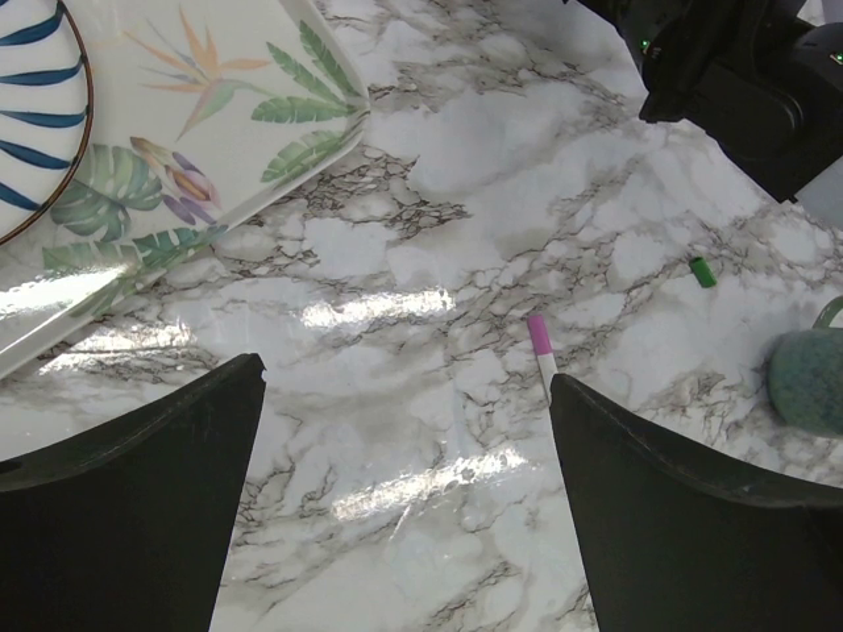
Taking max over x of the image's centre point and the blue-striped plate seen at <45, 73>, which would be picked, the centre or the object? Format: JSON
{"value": "the centre"}
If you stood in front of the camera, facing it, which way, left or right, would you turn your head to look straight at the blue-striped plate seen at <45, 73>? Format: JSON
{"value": "right"}
